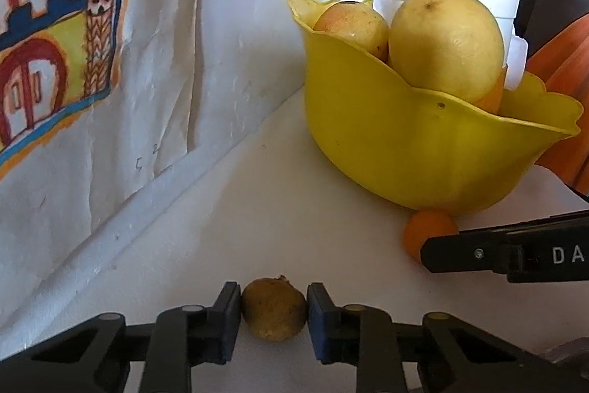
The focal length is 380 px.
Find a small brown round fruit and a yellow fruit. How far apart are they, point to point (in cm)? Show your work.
Small brown round fruit: pixel (273, 309), depth ≈ 14.0 cm
Yellow fruit: pixel (353, 21), depth ≈ 20.6 cm
Gap across the image ≈ 15.5 cm
Depth gap = 20.6 - 14.0 = 6.6 cm
Distance = sqrt(gap across the image^2 + depth gap^2) = sqrt(15.5^2 + 6.6^2) = 16.8 cm
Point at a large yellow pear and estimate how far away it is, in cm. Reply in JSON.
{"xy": [444, 37], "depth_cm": 13.4}
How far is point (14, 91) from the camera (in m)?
0.084
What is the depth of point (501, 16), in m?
0.165
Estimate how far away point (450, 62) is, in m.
0.138
